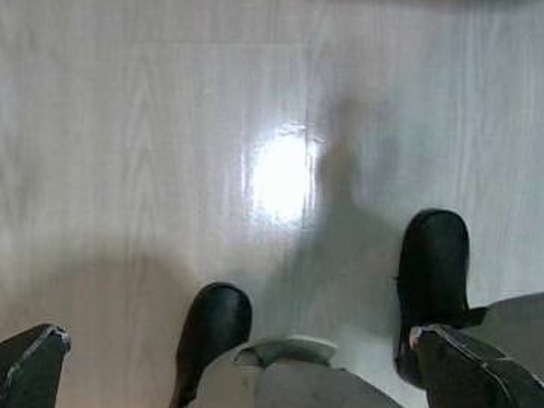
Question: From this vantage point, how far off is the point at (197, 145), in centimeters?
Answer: Roughly 62.8 cm.

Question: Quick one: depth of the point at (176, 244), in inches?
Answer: Roughly 24.8 in.

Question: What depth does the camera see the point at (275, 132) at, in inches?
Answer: Roughly 25.2 in.

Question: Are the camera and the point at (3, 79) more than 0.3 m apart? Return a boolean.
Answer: True

